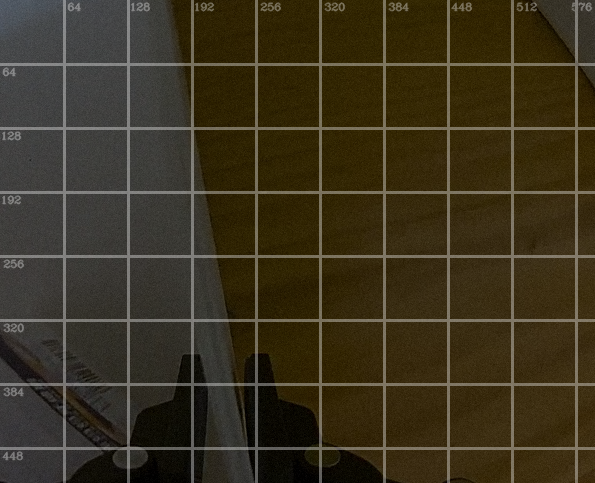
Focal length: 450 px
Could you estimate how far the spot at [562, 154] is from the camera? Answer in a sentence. The distance between the lens and the spot at [562, 154] is 14.1 cm.
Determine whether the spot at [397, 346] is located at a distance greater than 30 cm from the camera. no
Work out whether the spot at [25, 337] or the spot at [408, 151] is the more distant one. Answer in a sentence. Between the spot at [25, 337] and the spot at [408, 151], the one lying at greater depth is the spot at [408, 151].
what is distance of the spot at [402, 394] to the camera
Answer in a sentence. The distance from the camera to the spot at [402, 394] comes out to 12.9 cm.
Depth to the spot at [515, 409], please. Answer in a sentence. In this image, the depth of the spot at [515, 409] is roughly 13.2 cm.
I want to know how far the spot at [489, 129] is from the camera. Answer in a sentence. The spot at [489, 129] has a depth from the camera of 13.9 cm.
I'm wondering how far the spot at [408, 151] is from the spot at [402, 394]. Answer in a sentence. From the spot at [402, 394] to the spot at [408, 151] it is 7.3 cm.
